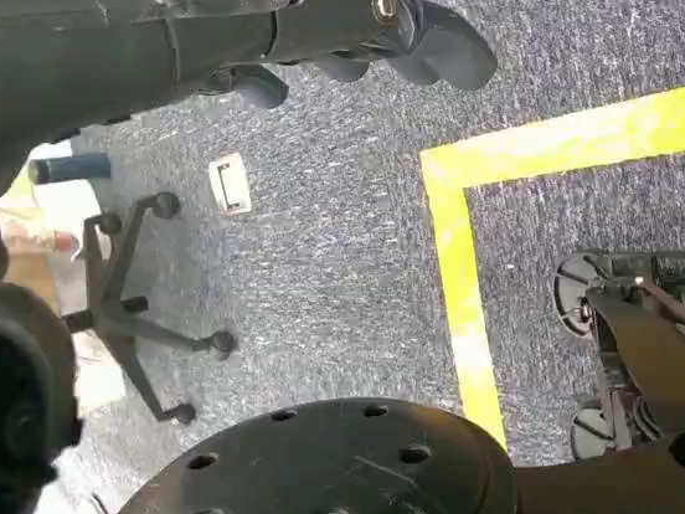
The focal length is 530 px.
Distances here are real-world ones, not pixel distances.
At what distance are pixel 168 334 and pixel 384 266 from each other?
729 millimetres

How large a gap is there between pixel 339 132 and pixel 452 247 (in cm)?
28.1

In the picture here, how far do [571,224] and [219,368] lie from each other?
0.95 metres

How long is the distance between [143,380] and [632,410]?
4.847 ft

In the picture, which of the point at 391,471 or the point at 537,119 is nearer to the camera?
the point at 391,471

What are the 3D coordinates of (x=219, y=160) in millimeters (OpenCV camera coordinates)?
(-262, -205, 1136)

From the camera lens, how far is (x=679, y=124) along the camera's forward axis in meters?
0.54

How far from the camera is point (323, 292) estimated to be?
100.4cm

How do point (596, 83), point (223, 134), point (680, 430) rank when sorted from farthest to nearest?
point (223, 134) > point (596, 83) > point (680, 430)

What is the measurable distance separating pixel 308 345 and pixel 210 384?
436 mm

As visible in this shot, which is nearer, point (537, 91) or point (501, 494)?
point (501, 494)

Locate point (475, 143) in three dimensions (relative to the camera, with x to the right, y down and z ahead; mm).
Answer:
(180, -153, 708)

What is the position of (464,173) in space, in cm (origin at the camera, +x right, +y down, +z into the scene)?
(16.9, -11.6, 73.0)

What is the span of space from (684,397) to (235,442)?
0.24 meters

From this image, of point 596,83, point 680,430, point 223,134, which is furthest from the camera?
point 223,134

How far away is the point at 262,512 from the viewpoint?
0.456 feet

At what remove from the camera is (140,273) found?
1.49 m

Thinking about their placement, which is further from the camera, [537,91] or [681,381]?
[537,91]

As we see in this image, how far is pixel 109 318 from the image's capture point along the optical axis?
1389 millimetres

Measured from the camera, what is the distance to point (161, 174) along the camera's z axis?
130.9 cm

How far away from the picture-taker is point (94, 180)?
61.35 inches

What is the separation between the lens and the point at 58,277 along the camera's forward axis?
1.62 m

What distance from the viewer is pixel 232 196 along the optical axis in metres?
1.13
